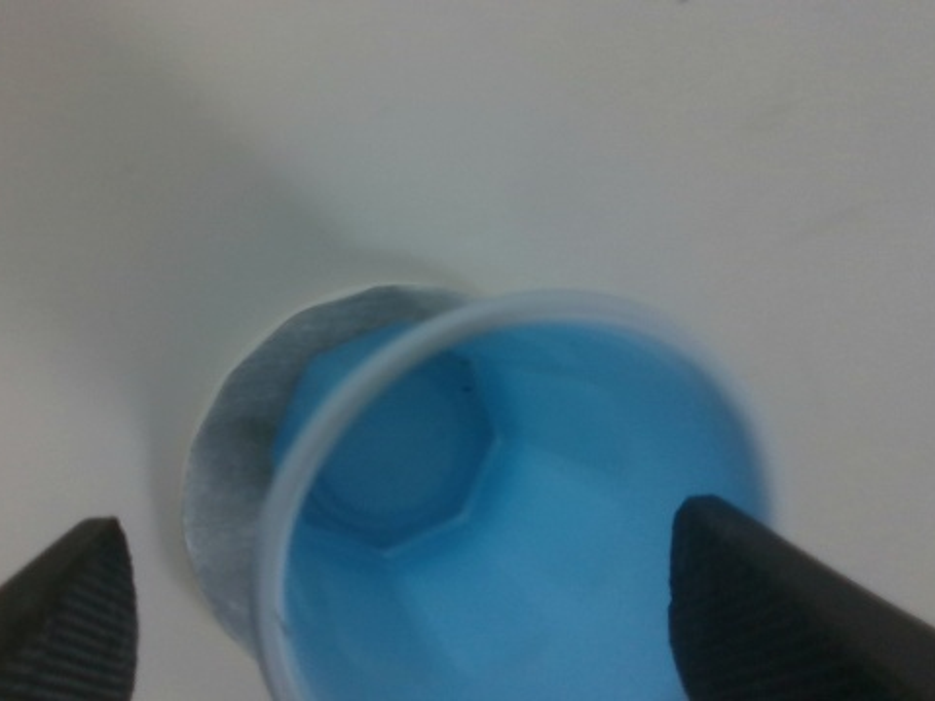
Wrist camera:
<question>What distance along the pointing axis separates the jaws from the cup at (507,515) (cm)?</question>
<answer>7.6 centimeters</answer>
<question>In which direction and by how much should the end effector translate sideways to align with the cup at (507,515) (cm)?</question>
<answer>2.6 centimeters right</answer>
